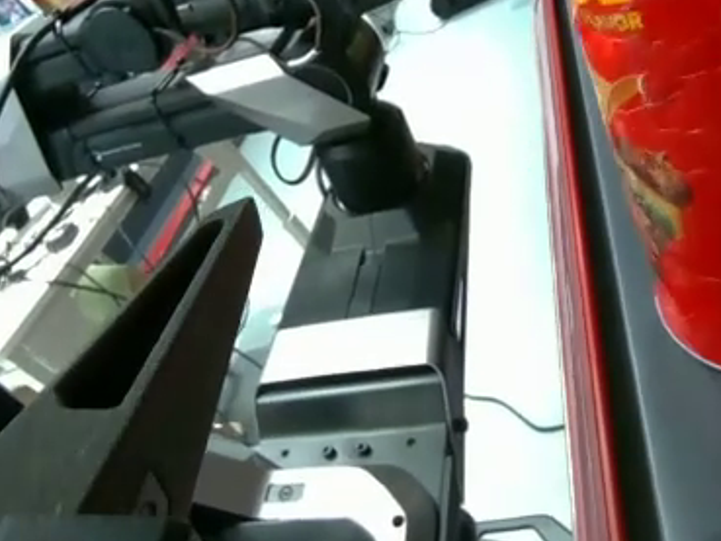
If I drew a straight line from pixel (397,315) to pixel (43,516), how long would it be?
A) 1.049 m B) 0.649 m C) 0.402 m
C) 0.402 m
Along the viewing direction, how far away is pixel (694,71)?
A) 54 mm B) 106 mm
B) 106 mm
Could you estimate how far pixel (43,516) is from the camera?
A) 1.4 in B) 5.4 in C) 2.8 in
C) 2.8 in
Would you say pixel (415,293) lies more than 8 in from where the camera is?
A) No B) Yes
B) Yes
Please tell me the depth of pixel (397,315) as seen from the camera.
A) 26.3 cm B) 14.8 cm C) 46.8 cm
C) 46.8 cm
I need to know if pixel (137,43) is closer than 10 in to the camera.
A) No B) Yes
A) No
